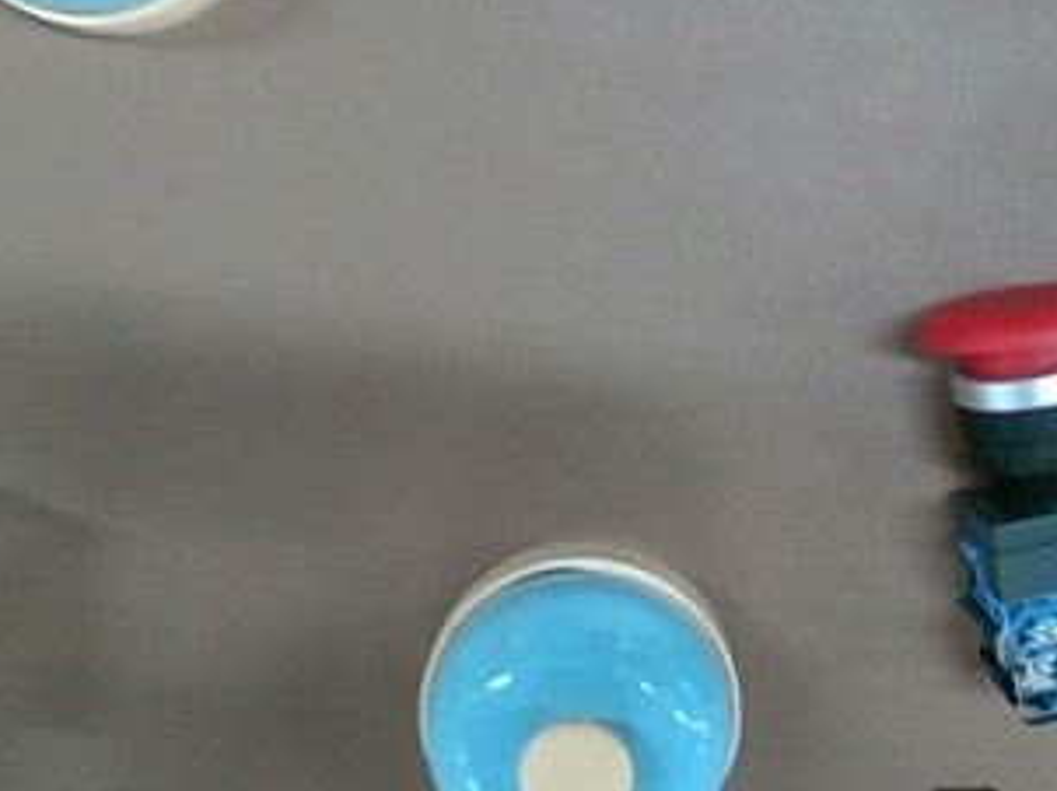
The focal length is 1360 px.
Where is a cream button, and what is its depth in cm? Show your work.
Position in the image: (575, 740)
Endpoints: (519, 777), (635, 777)
Span in pixels = 635 - 519 = 116 px
Actual span ≈ 2.0 cm
Depth = focal length · actual span / span in pixels = 1360 · 2.0 / 116 = 23.4 cm
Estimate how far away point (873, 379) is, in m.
0.273
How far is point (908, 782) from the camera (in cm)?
28.0
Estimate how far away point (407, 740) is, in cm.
28.0
